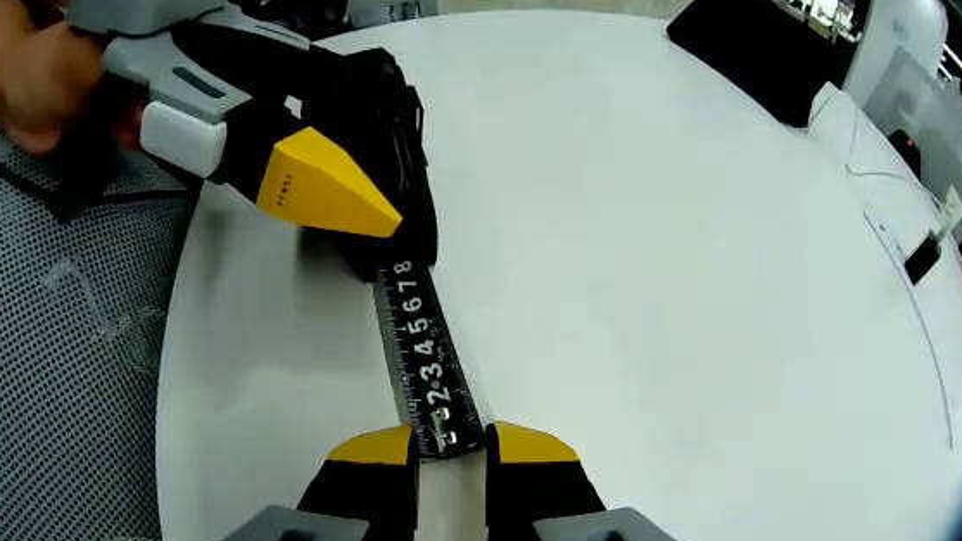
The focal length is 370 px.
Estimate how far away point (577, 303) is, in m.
0.149
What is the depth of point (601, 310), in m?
0.146
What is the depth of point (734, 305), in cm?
13.8
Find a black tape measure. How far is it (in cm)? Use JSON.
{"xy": [432, 384], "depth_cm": 11.7}
